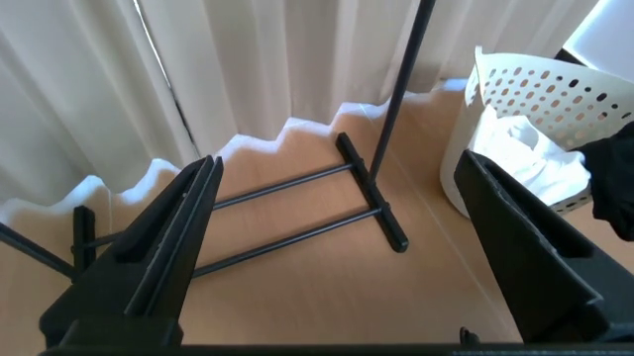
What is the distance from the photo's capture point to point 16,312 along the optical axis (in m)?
0.732

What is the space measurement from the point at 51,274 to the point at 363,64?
100.3 cm

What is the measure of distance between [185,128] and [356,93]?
0.552 meters

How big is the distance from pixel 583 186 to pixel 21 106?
1.113 metres

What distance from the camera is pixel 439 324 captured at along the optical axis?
743 millimetres

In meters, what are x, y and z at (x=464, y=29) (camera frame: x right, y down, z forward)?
(0.460, -0.460, 0.996)

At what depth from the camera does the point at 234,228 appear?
868 millimetres

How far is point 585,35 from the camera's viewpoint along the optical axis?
117.9cm

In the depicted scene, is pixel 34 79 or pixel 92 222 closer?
pixel 34 79

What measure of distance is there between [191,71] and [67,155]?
15.50 inches

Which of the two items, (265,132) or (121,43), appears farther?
(265,132)

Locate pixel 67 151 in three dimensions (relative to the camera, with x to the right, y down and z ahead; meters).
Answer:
(-0.613, -0.064, 0.796)

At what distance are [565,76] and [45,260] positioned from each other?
1.276 m

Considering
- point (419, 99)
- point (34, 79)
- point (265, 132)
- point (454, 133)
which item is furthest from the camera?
point (419, 99)

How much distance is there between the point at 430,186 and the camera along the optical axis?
3.179 ft

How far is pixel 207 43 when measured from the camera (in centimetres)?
73.4

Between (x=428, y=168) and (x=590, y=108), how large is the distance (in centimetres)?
42.7

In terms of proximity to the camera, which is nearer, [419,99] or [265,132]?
[265,132]

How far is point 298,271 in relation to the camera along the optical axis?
0.808m

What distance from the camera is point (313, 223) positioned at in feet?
2.899

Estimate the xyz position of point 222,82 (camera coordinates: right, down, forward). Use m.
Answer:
(-0.240, -0.247, 0.838)

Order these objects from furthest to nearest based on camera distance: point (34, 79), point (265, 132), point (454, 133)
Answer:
point (265, 132) > point (454, 133) > point (34, 79)

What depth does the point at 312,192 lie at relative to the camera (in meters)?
0.943
